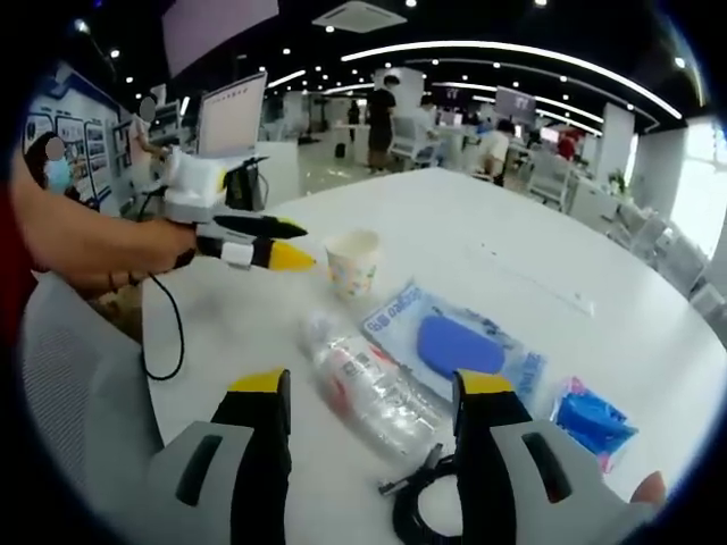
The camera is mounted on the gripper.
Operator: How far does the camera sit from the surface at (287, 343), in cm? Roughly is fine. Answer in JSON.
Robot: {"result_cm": 26}
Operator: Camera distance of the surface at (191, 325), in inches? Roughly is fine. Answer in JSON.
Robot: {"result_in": 11}
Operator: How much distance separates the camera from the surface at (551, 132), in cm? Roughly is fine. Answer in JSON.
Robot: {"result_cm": 361}
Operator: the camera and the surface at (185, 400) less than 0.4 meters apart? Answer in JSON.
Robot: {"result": true}
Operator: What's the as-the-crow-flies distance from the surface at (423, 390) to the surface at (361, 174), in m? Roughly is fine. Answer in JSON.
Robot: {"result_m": 3.89}
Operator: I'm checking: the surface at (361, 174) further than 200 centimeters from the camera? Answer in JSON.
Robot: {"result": true}
